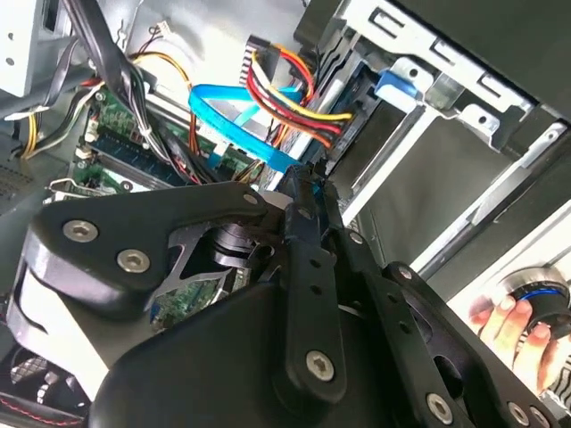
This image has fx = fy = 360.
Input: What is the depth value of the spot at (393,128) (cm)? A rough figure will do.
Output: Maybe 15 centimeters.
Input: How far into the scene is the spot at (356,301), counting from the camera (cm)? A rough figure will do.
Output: It's roughly 10 centimeters from the lens.
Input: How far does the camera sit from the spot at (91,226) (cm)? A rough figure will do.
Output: 7 centimeters or so.
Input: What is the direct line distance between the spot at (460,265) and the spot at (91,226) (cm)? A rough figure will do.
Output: Close to 16 centimeters.
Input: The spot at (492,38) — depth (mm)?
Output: Close to 115 millimeters.
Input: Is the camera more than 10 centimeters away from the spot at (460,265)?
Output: Yes.
